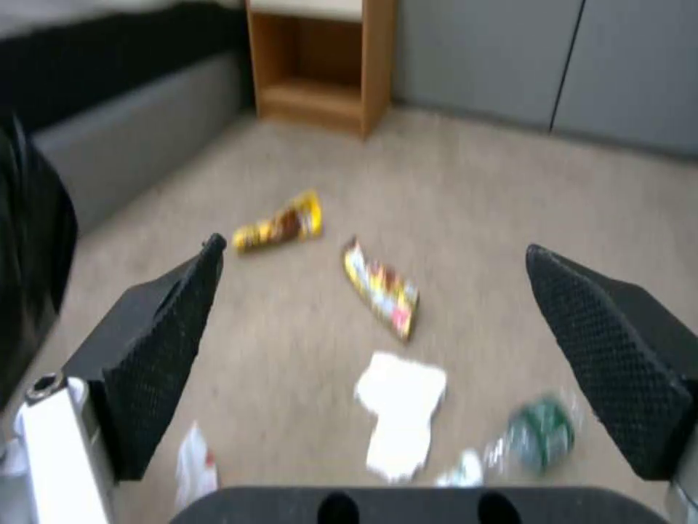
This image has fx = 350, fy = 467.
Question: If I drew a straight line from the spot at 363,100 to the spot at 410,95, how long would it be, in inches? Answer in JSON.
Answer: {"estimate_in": 11.4}

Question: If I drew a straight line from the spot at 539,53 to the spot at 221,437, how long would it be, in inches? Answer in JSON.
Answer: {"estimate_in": 43.4}

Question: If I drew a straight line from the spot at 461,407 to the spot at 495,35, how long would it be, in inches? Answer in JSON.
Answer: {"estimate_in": 36.0}

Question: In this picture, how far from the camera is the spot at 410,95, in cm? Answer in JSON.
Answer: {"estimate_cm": 122.1}

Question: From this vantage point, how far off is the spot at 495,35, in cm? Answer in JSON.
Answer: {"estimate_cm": 104.0}

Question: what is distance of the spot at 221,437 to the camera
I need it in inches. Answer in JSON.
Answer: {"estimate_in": 17.4}

